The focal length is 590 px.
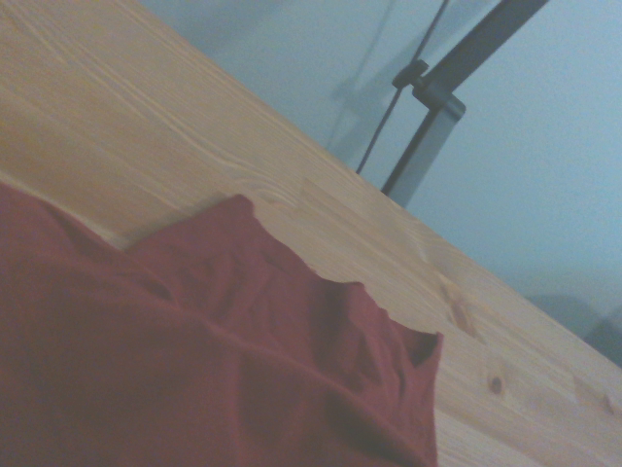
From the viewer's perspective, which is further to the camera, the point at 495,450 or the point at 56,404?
the point at 495,450

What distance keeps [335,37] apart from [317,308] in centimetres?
43.4

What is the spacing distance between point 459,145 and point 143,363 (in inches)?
24.50

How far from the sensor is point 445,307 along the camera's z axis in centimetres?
47.7

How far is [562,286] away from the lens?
3.246 feet

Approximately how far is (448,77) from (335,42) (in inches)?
6.77

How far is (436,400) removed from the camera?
41.8cm

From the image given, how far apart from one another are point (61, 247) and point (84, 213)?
0.029 meters

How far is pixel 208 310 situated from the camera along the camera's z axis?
311mm

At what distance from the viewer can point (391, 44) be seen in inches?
27.58

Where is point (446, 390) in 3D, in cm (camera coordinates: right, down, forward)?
(10.1, 11.0, 43.1)

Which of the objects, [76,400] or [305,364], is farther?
[305,364]

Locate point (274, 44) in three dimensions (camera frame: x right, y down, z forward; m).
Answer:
(-0.041, -0.237, 0.714)

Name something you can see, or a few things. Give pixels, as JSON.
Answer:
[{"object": "shorts", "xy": [195, 361]}]

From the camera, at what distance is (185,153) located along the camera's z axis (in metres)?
0.359

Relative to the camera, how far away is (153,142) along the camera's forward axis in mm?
345

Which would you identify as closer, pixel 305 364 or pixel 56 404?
pixel 56 404

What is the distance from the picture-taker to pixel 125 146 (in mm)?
330
